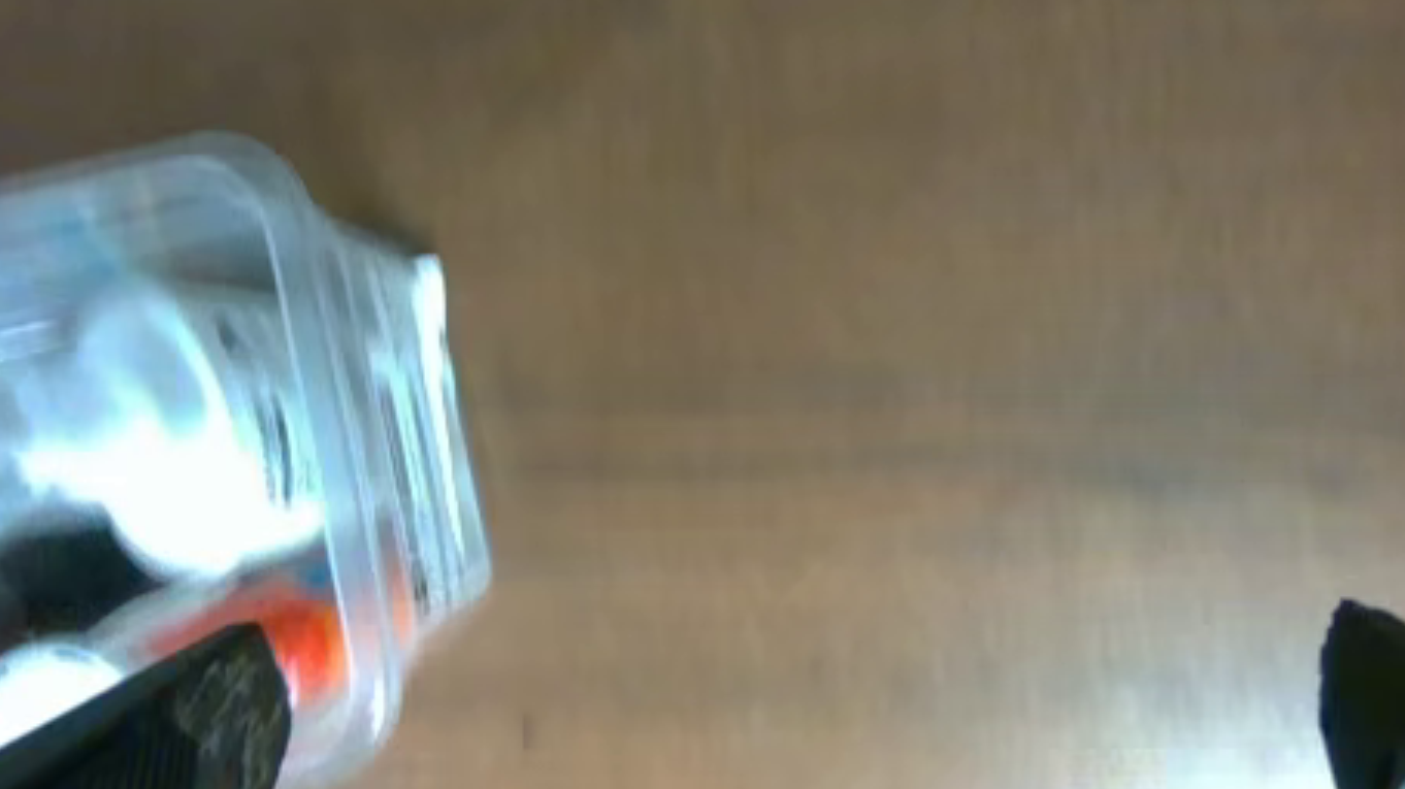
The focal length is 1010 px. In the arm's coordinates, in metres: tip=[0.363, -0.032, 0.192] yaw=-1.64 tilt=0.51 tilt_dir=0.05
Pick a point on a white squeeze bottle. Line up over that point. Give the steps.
White squeeze bottle: at (146, 428)
Where the gripper would land: (808, 482)
Offset right in the picture ≈ -0.133 m
Offset up in the picture ≈ 0.018 m
Picture right, in the arm's axes = (cos(yaw), sin(yaw)) = (cos(-1.64), sin(-1.64)) = (-0.069, -0.998)
Picture up, in the arm's axes = (-sin(yaw), cos(yaw)) = (0.998, -0.069)
Move = offset right × picture right + offset up × picture up = -0.133 × (-0.069, -0.998) + 0.018 × (0.998, -0.069) = (0.027, 0.131) m
Target = tip + move = (0.363, -0.032) + (0.027, 0.131) = (0.390, 0.099) m
Distance to move = √(0.027² + 0.131²) = 0.134 m
Lined up to begin with (within 0.02 m)? 0.134 ≥ 0.02, so no
